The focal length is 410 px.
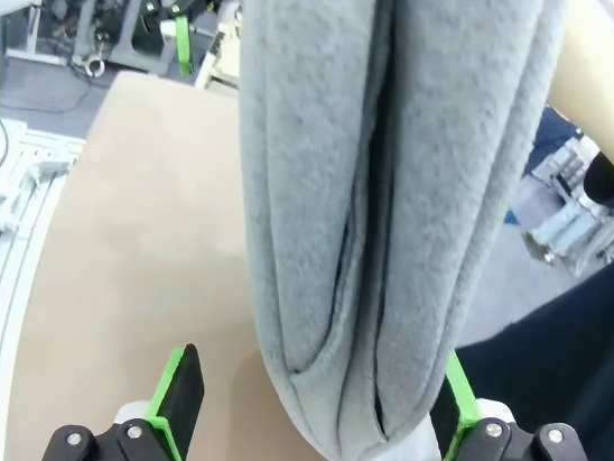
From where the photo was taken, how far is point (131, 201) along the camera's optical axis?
1.751ft

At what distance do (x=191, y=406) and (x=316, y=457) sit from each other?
14.13 inches

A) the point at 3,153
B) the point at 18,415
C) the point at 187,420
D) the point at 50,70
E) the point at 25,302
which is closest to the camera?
the point at 187,420

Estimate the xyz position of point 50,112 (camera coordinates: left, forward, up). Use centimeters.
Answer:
(131.0, 173.3, 60.9)

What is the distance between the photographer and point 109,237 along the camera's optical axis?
481mm

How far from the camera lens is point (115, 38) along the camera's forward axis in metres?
1.99

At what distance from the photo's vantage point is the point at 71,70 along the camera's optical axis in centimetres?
200.0

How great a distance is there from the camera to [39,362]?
34.2cm

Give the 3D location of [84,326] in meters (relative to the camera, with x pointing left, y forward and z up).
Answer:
(0.246, 0.393, -0.104)

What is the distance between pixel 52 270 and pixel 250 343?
25.8 centimetres

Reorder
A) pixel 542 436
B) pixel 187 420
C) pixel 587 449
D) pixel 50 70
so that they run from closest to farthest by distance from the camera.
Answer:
pixel 542 436 < pixel 187 420 < pixel 587 449 < pixel 50 70

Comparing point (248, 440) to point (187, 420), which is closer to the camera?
point (187, 420)

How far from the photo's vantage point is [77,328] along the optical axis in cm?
38.8

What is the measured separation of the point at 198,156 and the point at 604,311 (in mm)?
642

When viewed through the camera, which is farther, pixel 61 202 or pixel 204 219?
pixel 204 219

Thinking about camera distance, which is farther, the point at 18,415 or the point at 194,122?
the point at 194,122

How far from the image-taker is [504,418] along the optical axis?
8.9 cm

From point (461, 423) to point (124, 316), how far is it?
1.371 feet

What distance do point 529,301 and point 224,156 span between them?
8.611 feet

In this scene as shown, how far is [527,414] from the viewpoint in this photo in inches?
17.77

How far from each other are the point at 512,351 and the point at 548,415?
0.12 meters

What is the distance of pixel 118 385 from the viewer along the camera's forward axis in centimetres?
37.0

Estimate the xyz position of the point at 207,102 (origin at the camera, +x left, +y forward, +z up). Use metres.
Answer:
(0.199, 0.771, 0.256)
